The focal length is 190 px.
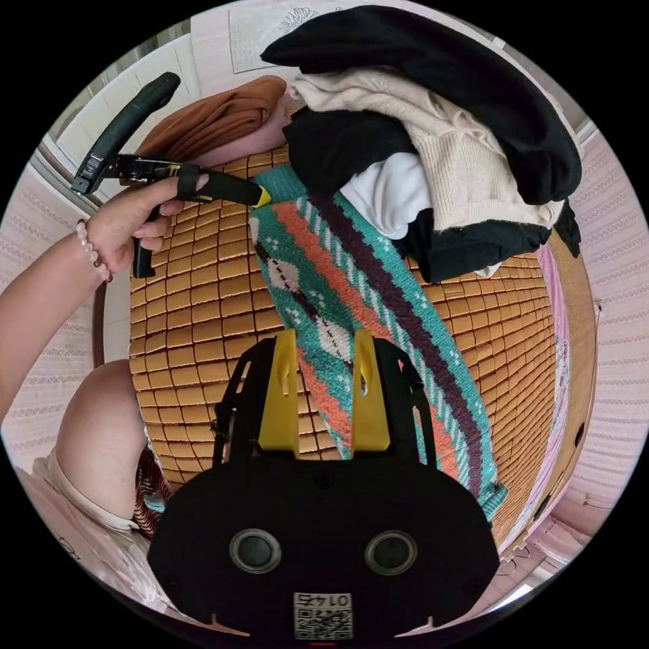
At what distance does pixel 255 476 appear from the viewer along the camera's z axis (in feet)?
0.142

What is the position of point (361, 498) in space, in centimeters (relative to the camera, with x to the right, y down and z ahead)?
(1.0, 4.5, 3.8)

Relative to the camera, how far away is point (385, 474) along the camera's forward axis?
0.044 m

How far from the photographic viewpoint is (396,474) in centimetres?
4.4

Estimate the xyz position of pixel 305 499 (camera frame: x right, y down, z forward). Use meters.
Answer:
(-0.005, 0.045, 0.038)

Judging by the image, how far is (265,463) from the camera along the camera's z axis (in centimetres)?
4.7

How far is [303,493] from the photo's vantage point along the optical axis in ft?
0.131

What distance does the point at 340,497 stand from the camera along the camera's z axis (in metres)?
0.039

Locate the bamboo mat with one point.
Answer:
[196, 297]

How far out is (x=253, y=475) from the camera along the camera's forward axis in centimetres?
4.4

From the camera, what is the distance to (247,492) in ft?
0.128

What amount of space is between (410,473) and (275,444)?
46 millimetres
